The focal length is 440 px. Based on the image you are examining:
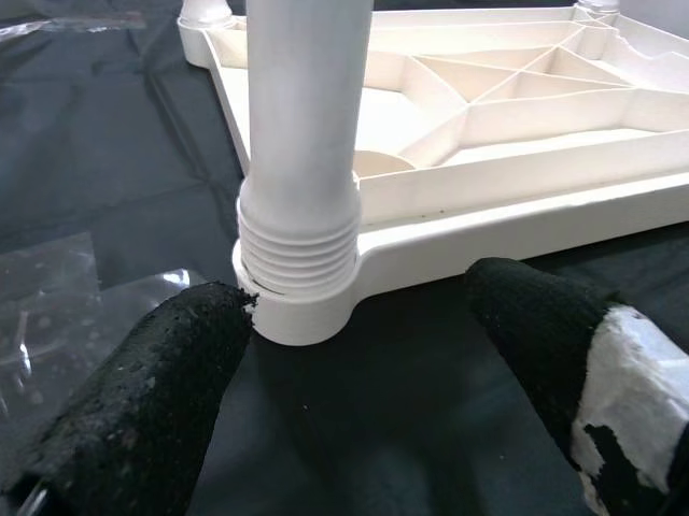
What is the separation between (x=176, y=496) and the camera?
66 mm

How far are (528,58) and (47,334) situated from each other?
1.267ft

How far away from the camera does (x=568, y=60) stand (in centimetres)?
37.3

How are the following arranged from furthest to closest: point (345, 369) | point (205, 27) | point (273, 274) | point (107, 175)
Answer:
point (205, 27) → point (107, 175) → point (345, 369) → point (273, 274)

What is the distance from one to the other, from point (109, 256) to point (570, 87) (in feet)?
1.065

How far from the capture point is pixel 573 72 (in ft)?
1.218

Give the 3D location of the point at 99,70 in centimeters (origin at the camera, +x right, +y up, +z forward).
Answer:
(-21.1, 16.0, 36.7)

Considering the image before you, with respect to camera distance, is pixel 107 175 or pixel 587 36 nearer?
pixel 107 175

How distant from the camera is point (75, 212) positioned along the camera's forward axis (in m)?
0.241

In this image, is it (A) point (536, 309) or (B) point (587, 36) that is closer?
(A) point (536, 309)

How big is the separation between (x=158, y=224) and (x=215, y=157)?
2.63 inches

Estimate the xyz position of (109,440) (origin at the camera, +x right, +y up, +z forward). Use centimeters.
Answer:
(-3.0, -2.3, 5.5)

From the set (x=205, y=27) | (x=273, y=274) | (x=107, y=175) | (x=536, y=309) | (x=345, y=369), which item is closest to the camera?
(x=536, y=309)

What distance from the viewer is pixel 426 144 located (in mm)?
249

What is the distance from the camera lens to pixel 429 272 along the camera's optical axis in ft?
0.609

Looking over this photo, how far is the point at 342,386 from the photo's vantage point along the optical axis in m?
0.170

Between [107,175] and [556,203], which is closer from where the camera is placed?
[556,203]

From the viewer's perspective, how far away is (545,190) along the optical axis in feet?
0.732

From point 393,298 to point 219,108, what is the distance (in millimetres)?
219

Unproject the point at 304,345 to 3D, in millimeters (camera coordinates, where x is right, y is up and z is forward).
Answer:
(-19, -36, 180)

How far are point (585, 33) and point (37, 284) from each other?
19.85 inches

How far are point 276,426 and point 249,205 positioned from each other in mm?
80

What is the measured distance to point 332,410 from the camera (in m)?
0.164
